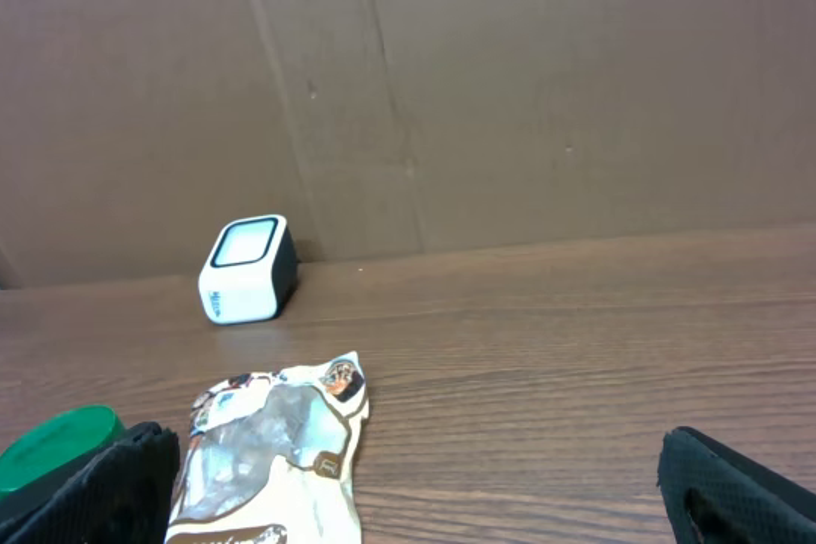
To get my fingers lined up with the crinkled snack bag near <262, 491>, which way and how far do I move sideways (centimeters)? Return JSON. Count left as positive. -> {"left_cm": 10.3}
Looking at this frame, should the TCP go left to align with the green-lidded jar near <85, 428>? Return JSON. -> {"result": true}
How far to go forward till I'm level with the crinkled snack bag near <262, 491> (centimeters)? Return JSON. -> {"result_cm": 14.3}
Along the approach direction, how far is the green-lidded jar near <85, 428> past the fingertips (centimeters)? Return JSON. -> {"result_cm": 15.4}
